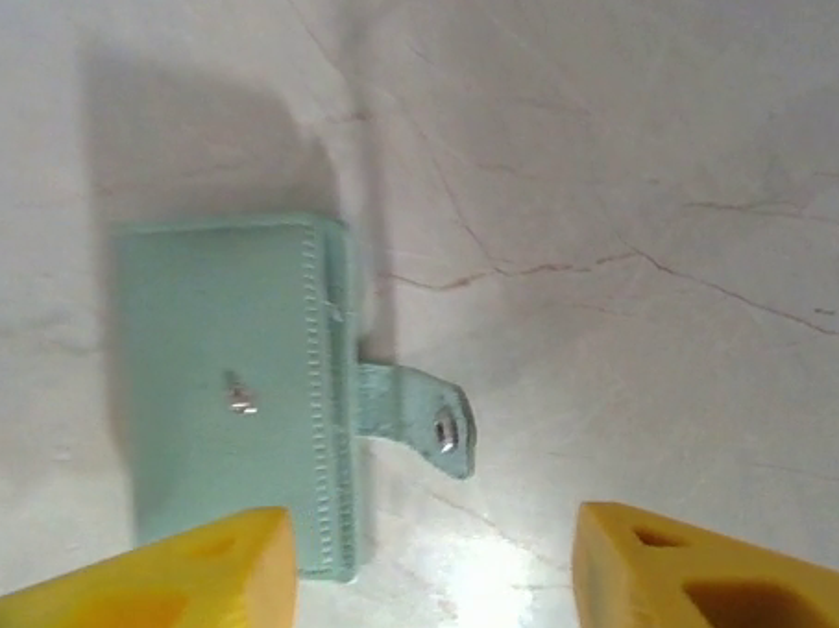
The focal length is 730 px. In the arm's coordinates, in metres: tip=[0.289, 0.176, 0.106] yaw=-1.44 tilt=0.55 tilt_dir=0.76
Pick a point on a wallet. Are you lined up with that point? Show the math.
Wallet: at (250, 398)
Where the gripper would land: (562, 398)
Error right in the picture ~ -0.087 m
Error up in the picture ~ -0.003 m
Picture right, in the arm's axes = (cos(yaw), sin(yaw)) = (cos(-1.44), sin(-1.44)) = (0.130, -0.991)
Picture up, in the arm's axes = (-sin(yaw), cos(yaw)) = (0.991, 0.130)
Move = error right * picture right + error up * picture up = -0.087 * (0.130, -0.991) + (-0.003) * (0.991, 0.130) = (-0.014, 0.086) m
Target = tip + move = (0.289, 0.176) + (-0.014, 0.086) = (0.275, 0.262) m
Length of the move = sqrt((-0.014)**2 + 0.086**2) = 0.087 m
Lined up (within 0.02 m)? 0.087 >= 0.02, so no
